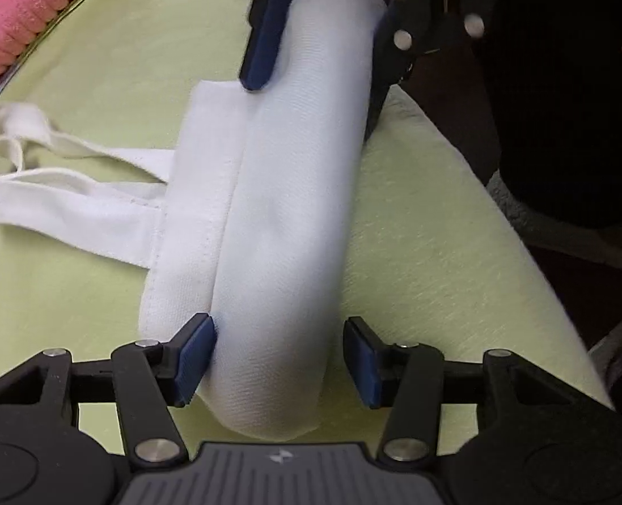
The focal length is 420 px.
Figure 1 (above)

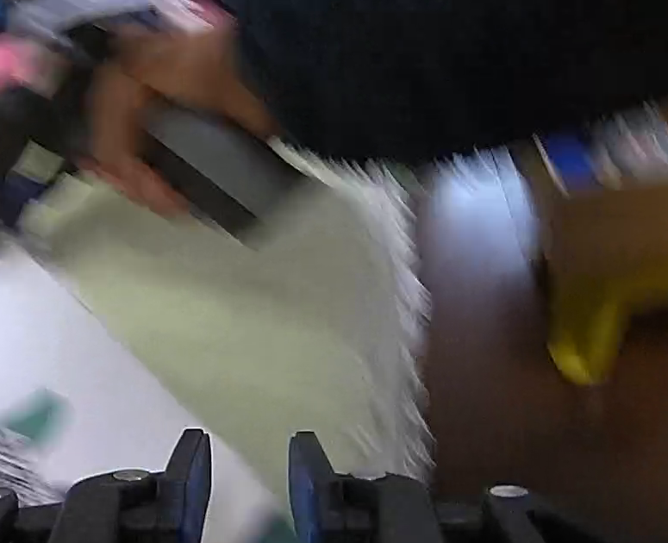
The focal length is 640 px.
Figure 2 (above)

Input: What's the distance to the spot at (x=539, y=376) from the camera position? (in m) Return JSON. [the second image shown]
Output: {"result_m": 0.76}
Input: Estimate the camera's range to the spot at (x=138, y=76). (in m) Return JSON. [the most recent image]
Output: {"result_m": 0.25}
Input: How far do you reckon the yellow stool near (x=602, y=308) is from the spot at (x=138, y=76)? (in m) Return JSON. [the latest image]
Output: {"result_m": 0.56}
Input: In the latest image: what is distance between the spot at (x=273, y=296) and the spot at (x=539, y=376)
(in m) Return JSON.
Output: {"result_m": 0.51}
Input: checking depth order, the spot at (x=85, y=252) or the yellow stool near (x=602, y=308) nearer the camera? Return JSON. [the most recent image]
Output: {"result": "spot at (x=85, y=252)"}
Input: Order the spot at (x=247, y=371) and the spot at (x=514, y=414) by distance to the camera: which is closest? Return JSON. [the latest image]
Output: {"result": "spot at (x=247, y=371)"}
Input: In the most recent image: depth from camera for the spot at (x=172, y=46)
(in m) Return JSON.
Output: {"result_m": 0.25}
